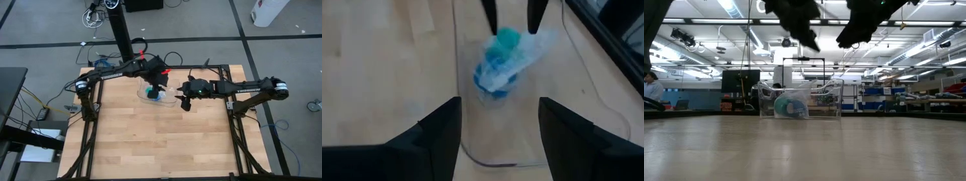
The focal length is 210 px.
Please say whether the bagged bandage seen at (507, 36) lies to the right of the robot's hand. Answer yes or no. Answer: Yes
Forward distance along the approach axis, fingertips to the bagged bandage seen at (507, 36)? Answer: 21.5 centimeters
